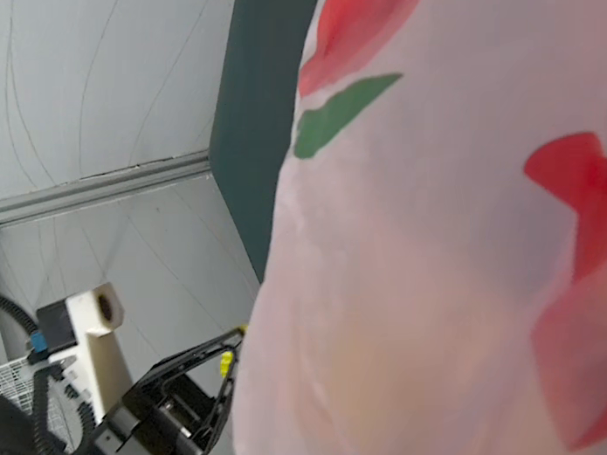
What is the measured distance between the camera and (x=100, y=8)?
697 mm

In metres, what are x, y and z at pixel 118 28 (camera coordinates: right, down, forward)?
(-0.228, -0.228, 0.738)

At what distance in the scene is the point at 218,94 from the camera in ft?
3.044

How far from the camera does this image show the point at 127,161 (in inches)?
38.75

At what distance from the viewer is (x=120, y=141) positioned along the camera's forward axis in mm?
932

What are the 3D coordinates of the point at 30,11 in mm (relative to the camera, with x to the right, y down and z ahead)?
(-300, -220, 658)

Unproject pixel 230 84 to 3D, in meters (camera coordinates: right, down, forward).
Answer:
(-0.105, -0.193, 0.866)

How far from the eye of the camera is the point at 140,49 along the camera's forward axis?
0.785m

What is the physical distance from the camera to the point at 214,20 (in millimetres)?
803

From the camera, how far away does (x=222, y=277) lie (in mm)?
983

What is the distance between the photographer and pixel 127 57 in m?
0.789

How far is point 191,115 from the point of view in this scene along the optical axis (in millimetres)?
967

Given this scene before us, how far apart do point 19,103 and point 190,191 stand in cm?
33.5
